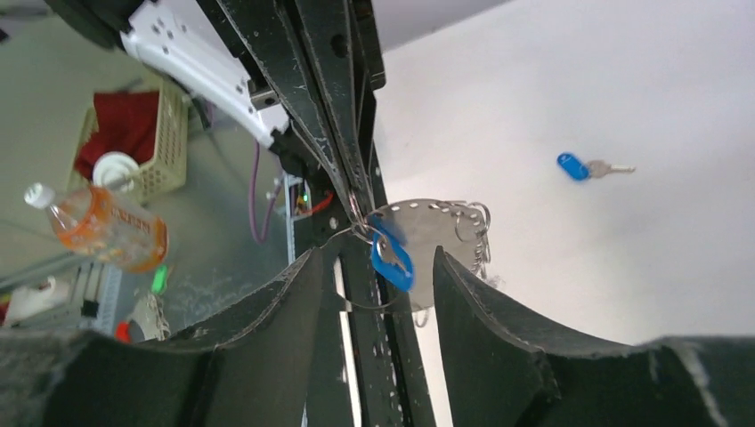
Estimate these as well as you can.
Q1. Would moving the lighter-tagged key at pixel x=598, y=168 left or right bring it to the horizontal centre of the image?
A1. left

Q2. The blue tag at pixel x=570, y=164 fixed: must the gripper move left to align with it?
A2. no

